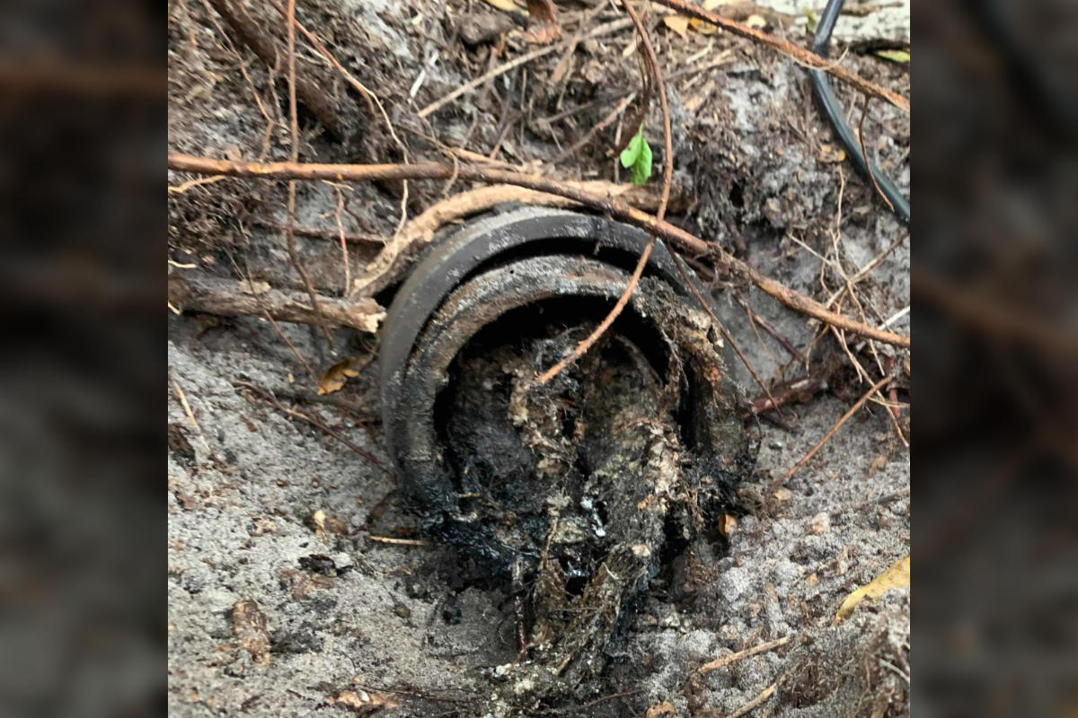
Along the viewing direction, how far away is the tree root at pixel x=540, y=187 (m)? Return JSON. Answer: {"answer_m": 0.363}
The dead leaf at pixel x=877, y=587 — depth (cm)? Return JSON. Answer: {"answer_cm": 35.6}
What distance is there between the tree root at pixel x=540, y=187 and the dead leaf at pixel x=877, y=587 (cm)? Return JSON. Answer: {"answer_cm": 24.4}
